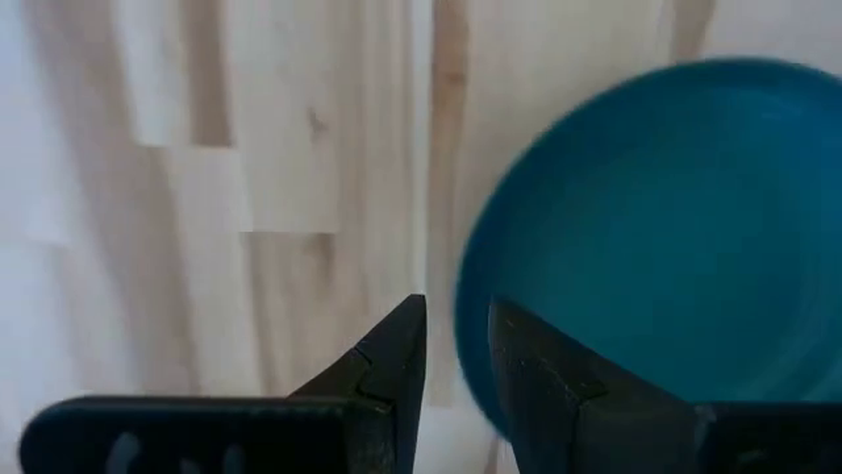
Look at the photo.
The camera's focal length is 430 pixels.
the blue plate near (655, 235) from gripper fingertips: 13.4 cm.
